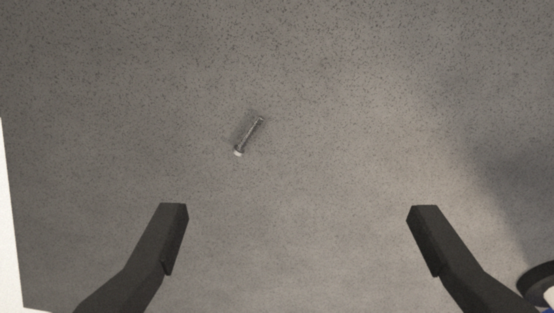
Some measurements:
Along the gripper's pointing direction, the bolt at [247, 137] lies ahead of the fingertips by 134 millimeters.
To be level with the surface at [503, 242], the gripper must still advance 144 millimeters.
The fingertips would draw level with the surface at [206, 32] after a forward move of 143 millimeters.
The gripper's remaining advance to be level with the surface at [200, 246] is 139 millimeters.
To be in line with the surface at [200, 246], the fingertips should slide 103 millimeters left.
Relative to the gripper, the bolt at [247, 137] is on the left.
